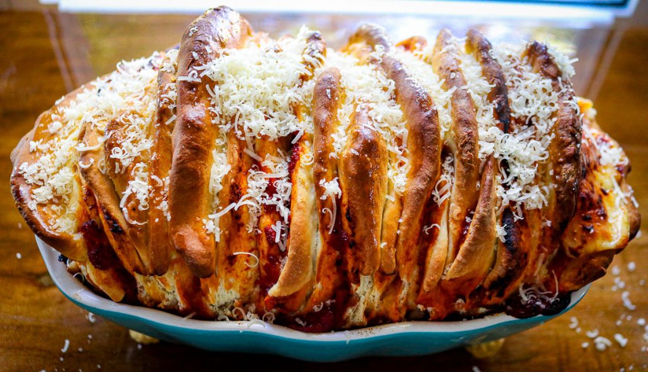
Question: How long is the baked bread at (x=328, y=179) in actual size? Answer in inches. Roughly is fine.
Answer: about 11 inches

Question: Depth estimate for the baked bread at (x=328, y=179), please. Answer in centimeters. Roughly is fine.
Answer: about 34 centimeters

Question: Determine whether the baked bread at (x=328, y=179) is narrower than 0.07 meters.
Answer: no

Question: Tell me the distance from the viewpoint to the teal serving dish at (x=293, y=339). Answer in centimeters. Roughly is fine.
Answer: about 35 centimeters

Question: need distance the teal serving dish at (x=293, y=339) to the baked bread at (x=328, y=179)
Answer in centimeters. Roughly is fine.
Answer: about 7 centimeters

